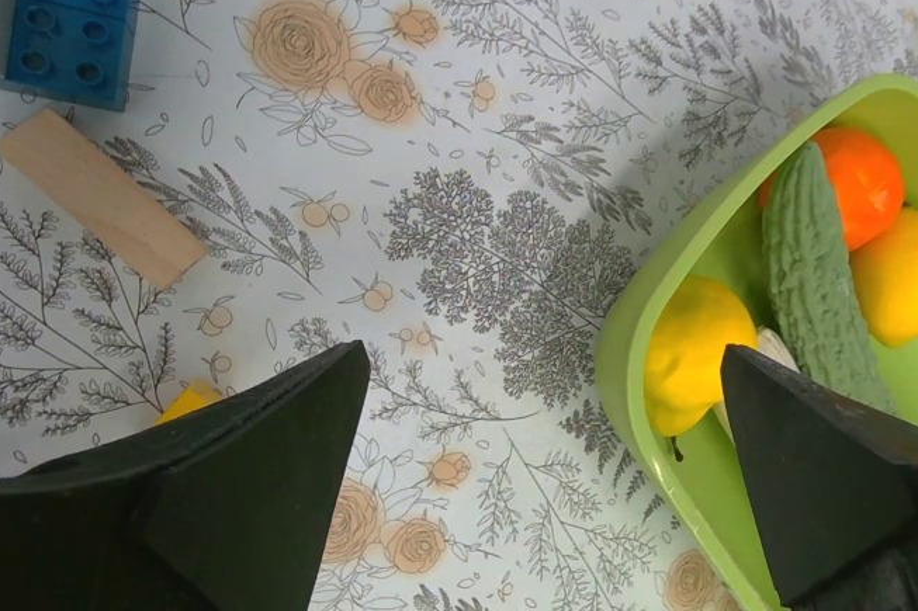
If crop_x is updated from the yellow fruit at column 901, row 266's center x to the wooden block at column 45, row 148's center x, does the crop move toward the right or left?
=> left
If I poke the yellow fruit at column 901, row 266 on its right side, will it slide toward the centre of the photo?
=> yes
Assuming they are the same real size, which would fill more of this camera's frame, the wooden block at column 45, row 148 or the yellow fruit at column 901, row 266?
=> the wooden block
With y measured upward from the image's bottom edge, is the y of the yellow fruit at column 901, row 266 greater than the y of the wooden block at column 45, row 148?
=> no
